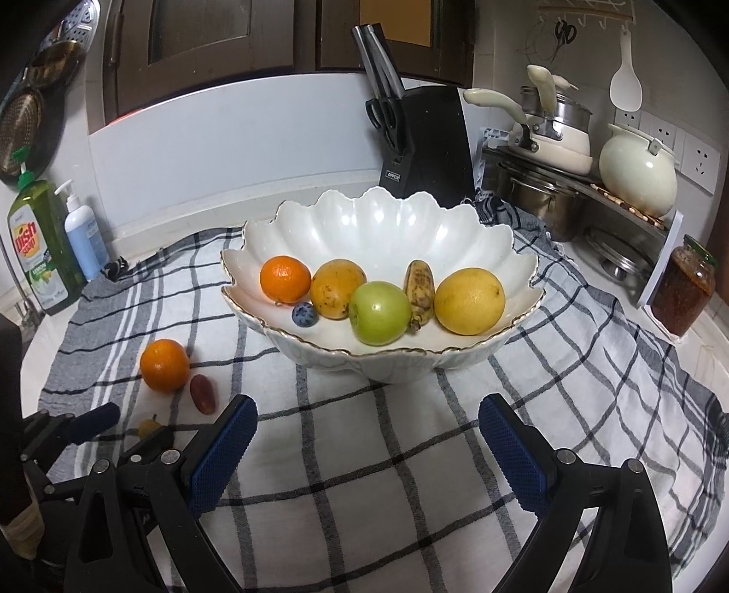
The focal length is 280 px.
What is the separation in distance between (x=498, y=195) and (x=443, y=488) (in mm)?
513

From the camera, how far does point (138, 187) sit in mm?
340

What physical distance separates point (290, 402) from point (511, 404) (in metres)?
0.168

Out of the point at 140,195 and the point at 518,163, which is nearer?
the point at 140,195

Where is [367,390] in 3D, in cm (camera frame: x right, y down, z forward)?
(0.2, 6.9, 20.1)

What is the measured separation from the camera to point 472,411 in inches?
7.27

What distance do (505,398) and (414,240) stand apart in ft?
0.715

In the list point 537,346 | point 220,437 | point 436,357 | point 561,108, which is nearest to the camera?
point 220,437

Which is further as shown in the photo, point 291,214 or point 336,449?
point 291,214

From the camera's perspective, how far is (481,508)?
0.416 feet

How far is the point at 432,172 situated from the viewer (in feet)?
1.340

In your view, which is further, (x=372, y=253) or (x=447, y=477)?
(x=372, y=253)

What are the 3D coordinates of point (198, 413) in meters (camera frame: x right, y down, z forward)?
(-0.127, 0.087, 0.176)

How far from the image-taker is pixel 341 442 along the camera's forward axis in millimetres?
168

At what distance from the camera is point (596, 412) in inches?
6.64

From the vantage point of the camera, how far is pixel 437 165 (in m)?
0.403

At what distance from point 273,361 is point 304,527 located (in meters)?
0.134

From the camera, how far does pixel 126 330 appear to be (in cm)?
24.2

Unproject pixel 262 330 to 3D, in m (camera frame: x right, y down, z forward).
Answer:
(-0.066, 0.021, 0.177)

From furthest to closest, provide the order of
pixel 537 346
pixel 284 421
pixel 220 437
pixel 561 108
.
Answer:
pixel 561 108, pixel 537 346, pixel 284 421, pixel 220 437

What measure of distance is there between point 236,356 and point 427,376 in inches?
6.30

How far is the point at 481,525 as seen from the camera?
118 millimetres

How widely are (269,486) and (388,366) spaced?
107 millimetres
